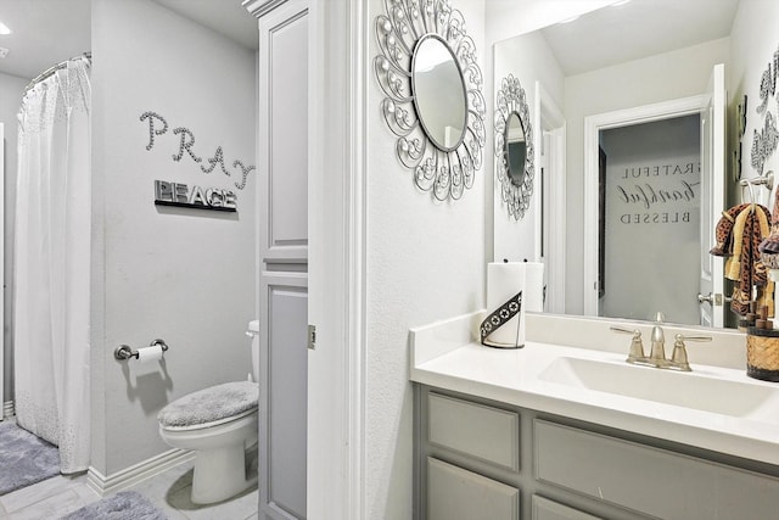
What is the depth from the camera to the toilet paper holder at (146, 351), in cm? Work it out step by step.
Edges: (113, 355), (168, 346)
True size across the line of sight ≈ 26.9 cm
Size in pixels = √((168 − 113)² + (355 − 346)²) = 56 px
Focal length ≈ 380 px
Distance = focal length × true size ÷ size in pixels = 380 × 26.9 ÷ 56 = 182.5 cm
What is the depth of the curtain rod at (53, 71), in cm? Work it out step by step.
Edges: (25, 86), (92, 57)
True size across the line of sight ≈ 39.3 cm
Size in pixels = √((92 − 25)² + (86 − 57)²) = 73 px
Distance = focal length × true size ÷ size in pixels = 380 × 39.3 ÷ 73 = 204.6 cm
